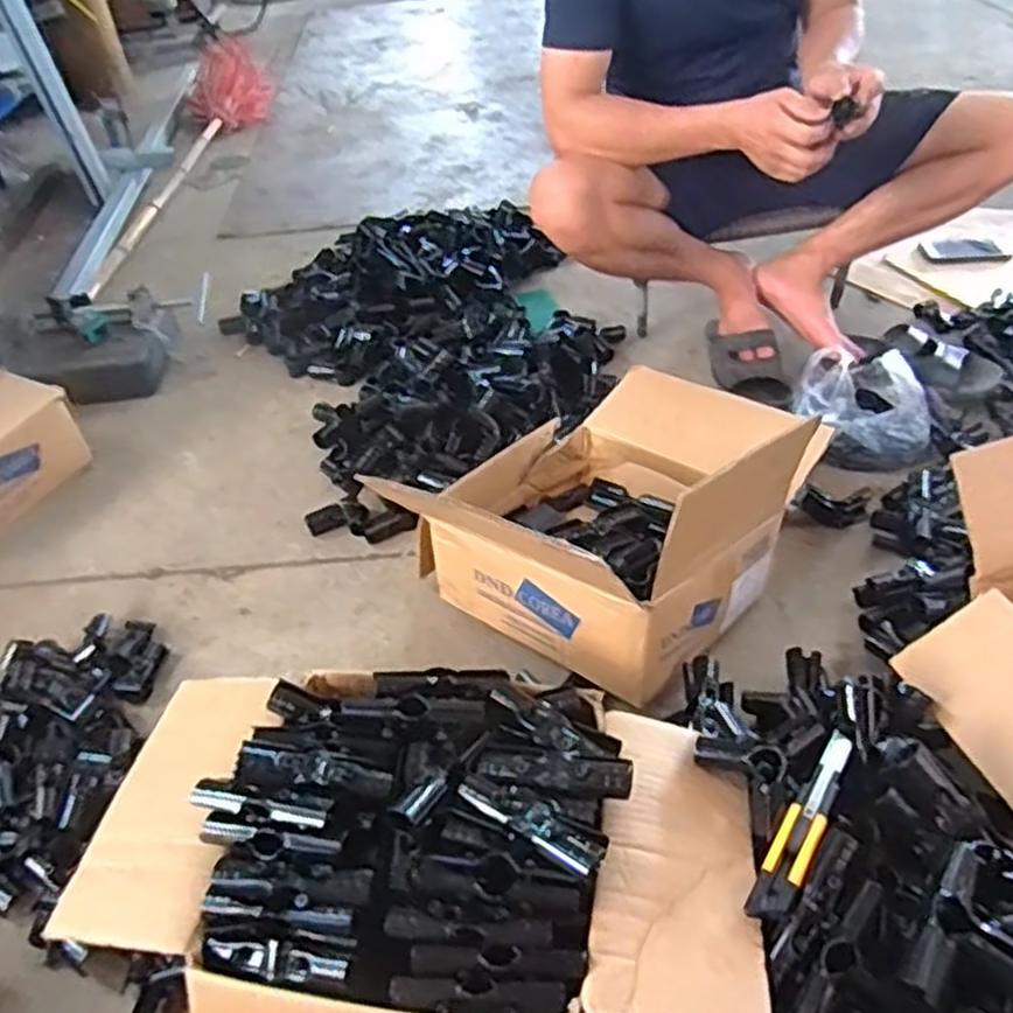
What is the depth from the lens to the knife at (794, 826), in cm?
72.3
